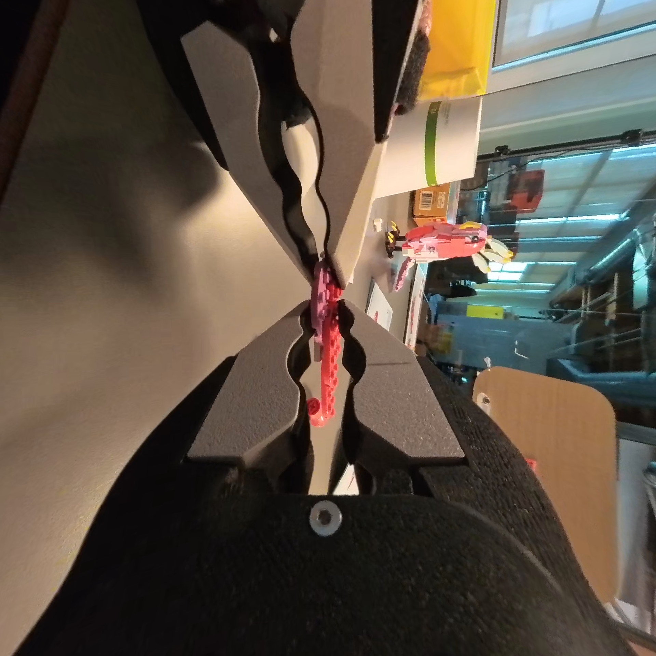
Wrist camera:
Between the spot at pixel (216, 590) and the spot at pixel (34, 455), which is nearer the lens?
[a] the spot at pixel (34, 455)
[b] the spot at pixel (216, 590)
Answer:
b
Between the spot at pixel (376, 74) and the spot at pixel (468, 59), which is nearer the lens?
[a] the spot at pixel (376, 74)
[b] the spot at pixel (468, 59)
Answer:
a
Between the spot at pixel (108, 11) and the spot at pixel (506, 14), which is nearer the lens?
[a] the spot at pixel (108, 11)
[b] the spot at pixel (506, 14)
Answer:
a
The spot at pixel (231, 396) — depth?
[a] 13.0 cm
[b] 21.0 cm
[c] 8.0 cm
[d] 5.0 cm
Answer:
c
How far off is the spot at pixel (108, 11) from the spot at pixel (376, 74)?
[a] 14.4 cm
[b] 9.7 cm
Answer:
b
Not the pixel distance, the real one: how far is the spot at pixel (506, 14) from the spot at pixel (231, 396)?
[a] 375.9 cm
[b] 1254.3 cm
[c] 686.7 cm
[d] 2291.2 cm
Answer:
a
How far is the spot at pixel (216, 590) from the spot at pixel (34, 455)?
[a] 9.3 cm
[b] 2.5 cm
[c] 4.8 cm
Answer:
a
